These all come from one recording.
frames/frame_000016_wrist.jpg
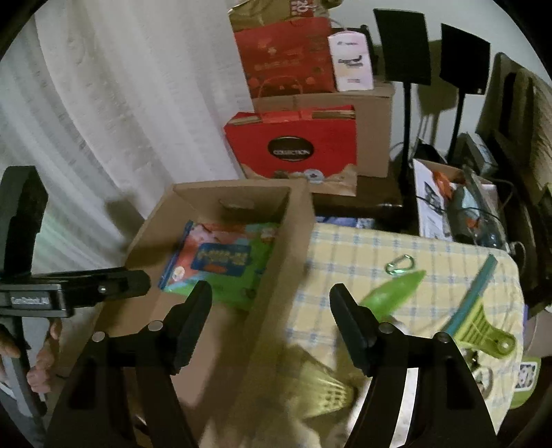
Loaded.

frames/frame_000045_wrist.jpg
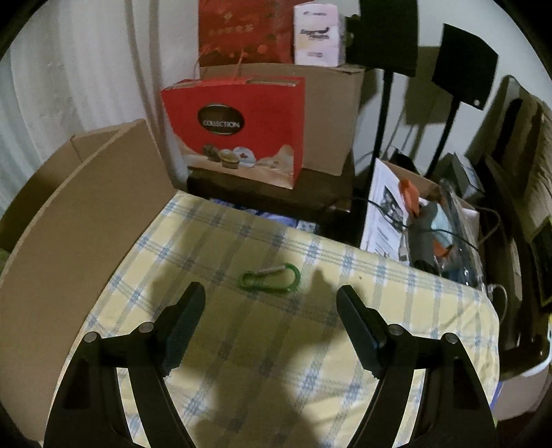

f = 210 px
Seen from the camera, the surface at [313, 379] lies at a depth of 0.107 meters.
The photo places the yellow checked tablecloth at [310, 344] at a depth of 0.122 meters.
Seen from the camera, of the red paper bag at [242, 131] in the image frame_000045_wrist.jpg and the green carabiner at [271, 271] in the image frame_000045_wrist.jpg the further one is the red paper bag.
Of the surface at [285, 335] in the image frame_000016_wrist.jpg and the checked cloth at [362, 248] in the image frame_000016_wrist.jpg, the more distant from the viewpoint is the checked cloth at [362, 248] in the image frame_000016_wrist.jpg.
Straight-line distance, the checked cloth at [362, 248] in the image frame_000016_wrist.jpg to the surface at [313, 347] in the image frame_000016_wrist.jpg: 0.145 meters.
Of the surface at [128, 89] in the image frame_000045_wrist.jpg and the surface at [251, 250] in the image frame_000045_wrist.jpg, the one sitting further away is the surface at [128, 89] in the image frame_000045_wrist.jpg.
